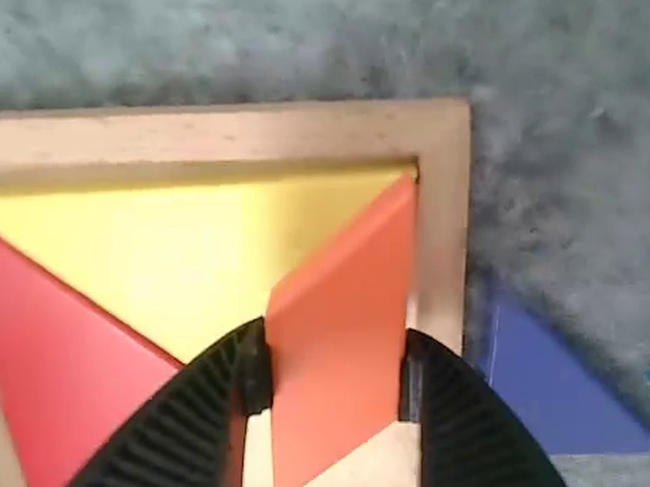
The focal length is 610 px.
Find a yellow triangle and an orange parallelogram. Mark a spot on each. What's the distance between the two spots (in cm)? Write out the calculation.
Yellow triangle: pixel (172, 242), depth ≈ 13.1 cm
Orange parallelogram: pixel (339, 322), depth ≈ 11.5 cm
Gap in the image plane ≈ 4.0 cm
Depth gap = 13.1 - 11.5 = 1.6 cm
Total distance = √(gap in the image plane² + depth gap²) = √(4.0² + 1.6²) = 4.3 cm
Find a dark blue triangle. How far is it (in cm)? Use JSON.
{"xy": [541, 390], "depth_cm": 14.4}
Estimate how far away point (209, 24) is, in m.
0.122
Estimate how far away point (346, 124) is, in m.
0.119
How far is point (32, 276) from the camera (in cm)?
13.6
